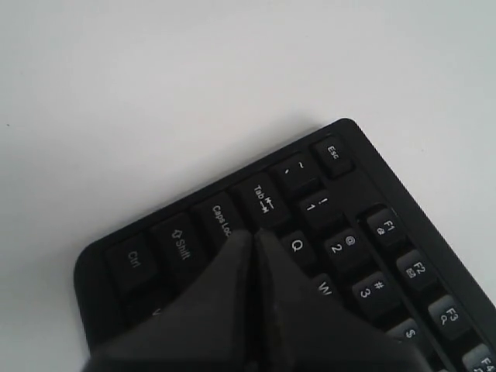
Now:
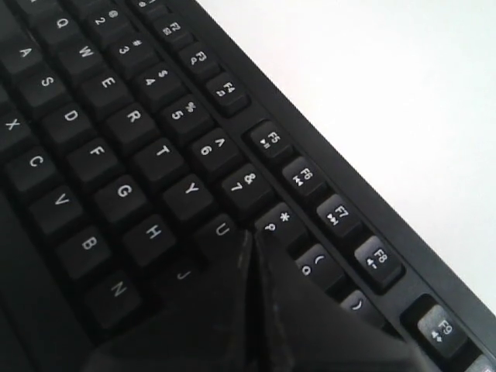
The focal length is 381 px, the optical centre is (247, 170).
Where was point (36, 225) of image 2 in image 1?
out of view
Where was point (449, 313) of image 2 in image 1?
out of view
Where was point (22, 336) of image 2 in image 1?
out of view
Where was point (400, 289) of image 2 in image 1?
out of view
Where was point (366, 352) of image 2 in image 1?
on the gripper
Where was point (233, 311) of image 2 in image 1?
on the gripper
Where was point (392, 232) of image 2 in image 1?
out of view
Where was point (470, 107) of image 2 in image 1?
out of view
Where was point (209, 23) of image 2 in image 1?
[454, 265]
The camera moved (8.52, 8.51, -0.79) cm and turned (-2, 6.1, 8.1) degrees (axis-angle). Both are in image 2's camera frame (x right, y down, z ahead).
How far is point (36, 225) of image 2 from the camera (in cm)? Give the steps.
Match in image 1: out of view, so can't triangulate
Depth ≈ 13.1 cm
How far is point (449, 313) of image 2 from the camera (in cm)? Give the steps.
Match in image 1: out of view, so can't triangulate
Depth ≈ 12.6 cm
